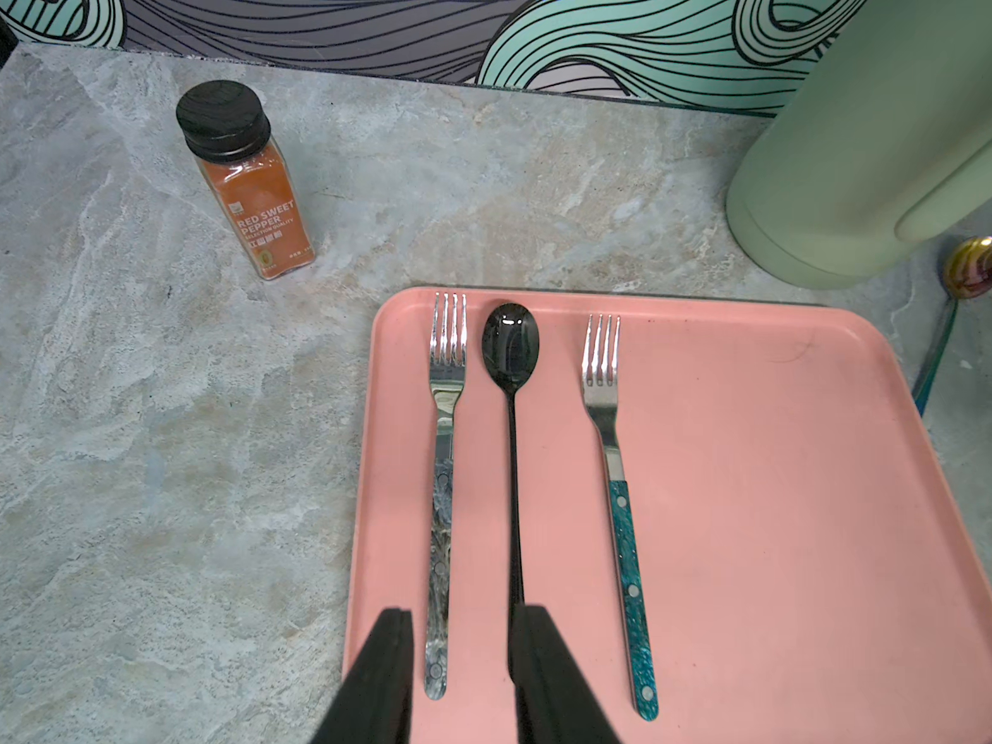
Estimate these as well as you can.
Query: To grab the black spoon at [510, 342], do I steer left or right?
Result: Should be right.
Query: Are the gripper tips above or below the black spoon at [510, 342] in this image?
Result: In the image, the gripper tips are below the black spoon at [510, 342].
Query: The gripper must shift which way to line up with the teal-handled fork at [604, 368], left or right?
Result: It's right for the teal-handled fork at [604, 368].
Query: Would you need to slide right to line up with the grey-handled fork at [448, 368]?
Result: No
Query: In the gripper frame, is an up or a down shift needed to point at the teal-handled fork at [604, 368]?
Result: The gripper should go down.
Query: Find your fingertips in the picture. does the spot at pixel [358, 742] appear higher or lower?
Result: In the picture, the spot at pixel [358, 742] appears lower than the fingertips.
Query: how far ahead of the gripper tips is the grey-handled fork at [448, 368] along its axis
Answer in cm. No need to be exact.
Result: 20 cm in the pointing direction.
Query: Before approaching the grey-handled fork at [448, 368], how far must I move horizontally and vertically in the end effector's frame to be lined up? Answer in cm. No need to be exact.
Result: Go 1 cm left and 3 cm down.
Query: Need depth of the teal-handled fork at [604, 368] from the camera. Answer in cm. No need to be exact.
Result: Close to 30 cm.
